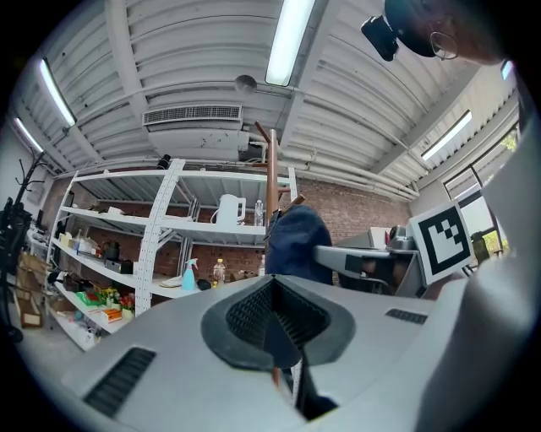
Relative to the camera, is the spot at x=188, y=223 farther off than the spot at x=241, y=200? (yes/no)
no

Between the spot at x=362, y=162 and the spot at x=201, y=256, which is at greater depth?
The spot at x=362, y=162 is farther.

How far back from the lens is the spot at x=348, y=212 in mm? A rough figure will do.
Close to 1866 millimetres.

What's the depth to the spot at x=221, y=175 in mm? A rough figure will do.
I'd estimate 921 millimetres.

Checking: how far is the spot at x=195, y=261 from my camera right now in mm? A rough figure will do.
Roughly 727 millimetres.

